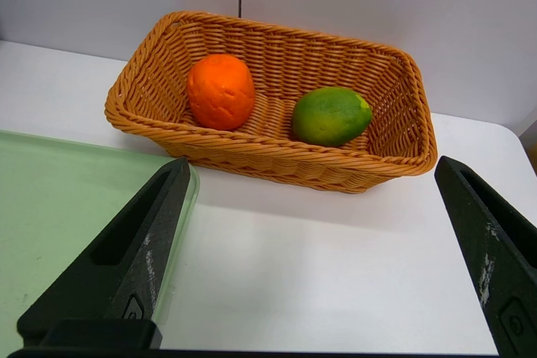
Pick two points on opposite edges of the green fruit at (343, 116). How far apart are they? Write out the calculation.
Real size ≈ 8.3 cm
Edge pixels: (292, 116), (371, 116)
Size in the image = 371 - 292 = 79 px
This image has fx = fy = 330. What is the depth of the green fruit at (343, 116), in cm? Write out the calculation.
Depth = focal length * real size / size in the image = 330 * 8.3 / 79 = 34.7 cm
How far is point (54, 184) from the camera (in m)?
0.324
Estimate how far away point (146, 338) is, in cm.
6.1
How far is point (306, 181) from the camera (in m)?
0.350
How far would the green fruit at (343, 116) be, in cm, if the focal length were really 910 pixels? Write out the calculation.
Depth = focal length * real size / size in the image = 910 * 8.3 / 79 = 95.6 cm
